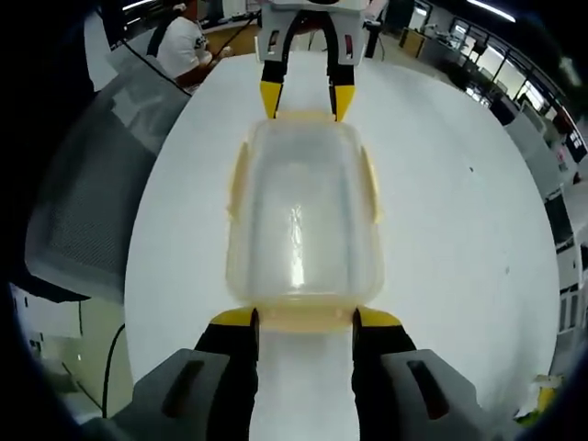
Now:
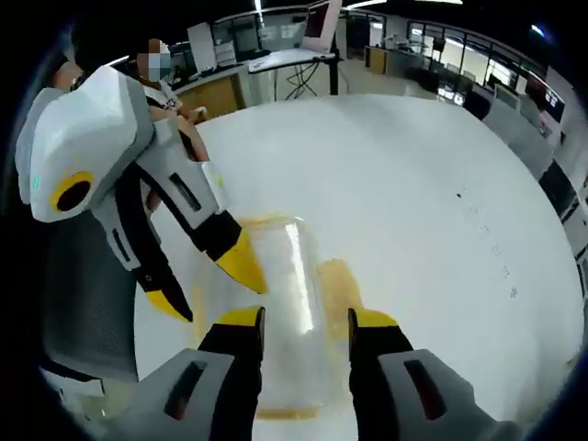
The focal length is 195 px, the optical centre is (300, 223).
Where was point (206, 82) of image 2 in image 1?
[236, 26]
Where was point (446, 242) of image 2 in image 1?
[457, 199]
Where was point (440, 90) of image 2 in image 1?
[469, 89]
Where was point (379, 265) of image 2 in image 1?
[401, 196]
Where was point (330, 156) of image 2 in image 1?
[364, 102]
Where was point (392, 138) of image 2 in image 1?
[420, 106]
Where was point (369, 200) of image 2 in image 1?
[396, 144]
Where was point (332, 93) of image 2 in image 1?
[367, 56]
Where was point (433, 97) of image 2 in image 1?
[460, 94]
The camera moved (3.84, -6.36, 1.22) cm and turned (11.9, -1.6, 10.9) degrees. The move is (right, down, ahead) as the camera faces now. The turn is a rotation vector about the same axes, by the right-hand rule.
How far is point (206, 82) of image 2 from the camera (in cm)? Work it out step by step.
Same point in image 1: (236, 26)
Lens distortion: too large to triangulate
Depth by eye ≈ 134.5 cm
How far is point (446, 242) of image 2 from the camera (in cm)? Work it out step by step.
Same point in image 1: (457, 199)
Lens distortion: too large to triangulate
Depth by eye ≈ 22.5 cm
